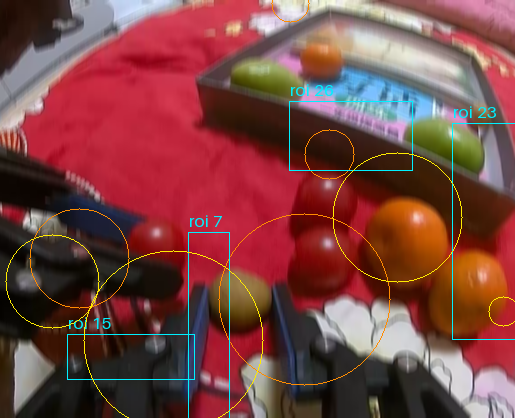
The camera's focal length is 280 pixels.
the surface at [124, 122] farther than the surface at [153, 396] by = 0.151 m
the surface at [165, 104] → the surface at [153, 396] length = 0.218 m
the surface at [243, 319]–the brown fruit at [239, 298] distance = 0.010 m
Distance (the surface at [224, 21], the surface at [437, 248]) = 0.418 m
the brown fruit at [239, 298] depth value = 0.107 m
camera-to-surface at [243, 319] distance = 0.107 m
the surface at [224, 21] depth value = 0.351 m
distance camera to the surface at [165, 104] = 0.214 m
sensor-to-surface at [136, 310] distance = 0.121 m
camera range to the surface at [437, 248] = 0.100 m
